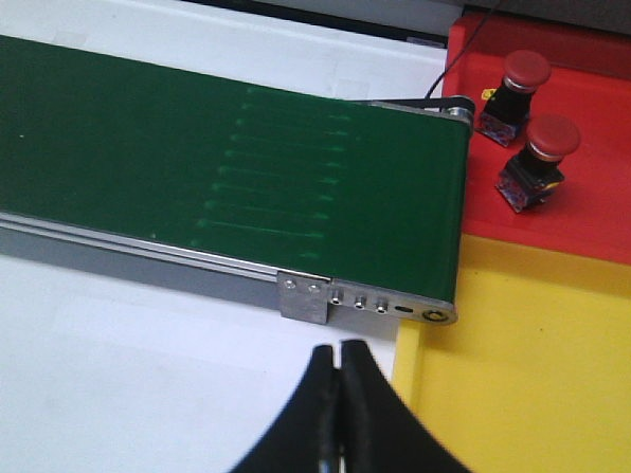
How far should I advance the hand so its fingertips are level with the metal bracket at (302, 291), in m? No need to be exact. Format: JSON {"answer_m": 0.20}
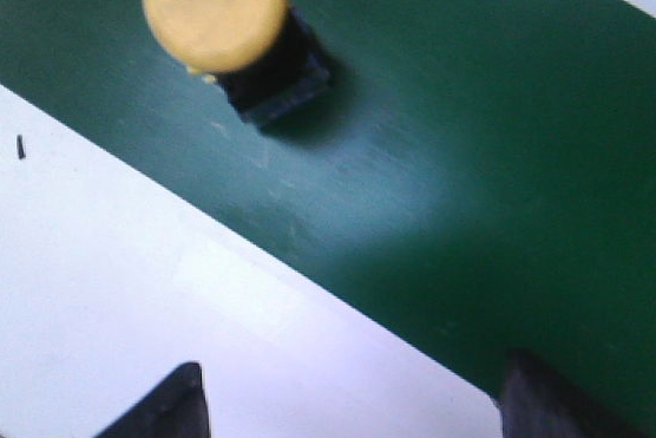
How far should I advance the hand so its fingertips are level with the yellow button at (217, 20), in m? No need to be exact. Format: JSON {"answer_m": 0.06}
